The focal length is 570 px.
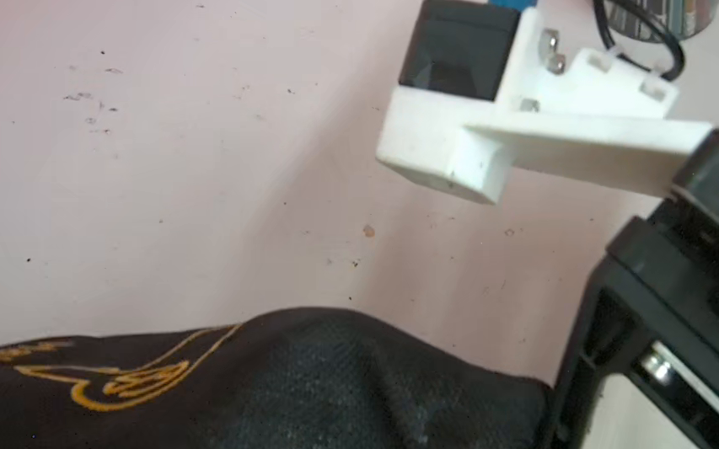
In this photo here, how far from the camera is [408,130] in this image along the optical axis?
15.1 centimetres

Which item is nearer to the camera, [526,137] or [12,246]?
[526,137]

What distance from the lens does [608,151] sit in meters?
0.12

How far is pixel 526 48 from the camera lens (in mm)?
139

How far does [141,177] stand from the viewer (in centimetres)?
36.0

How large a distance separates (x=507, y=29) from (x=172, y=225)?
245 millimetres

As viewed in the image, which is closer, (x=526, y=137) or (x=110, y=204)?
(x=526, y=137)

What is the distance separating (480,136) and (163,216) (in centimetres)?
24.2

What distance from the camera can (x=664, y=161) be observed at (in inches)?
4.57

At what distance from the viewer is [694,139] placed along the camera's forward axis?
0.353 ft

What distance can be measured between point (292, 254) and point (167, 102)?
143mm

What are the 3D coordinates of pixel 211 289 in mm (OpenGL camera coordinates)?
(-73, -31, -314)

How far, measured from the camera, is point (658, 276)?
3.85 inches

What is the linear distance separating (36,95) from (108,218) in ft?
0.39

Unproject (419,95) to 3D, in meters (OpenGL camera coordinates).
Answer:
(0.017, 0.033, -0.152)

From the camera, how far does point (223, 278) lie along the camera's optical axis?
0.32 metres

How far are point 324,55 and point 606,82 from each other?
27.2cm

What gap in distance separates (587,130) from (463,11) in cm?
4.9

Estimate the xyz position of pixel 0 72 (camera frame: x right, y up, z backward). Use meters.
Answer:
(-0.235, 0.097, -0.431)

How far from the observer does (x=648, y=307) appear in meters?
0.10
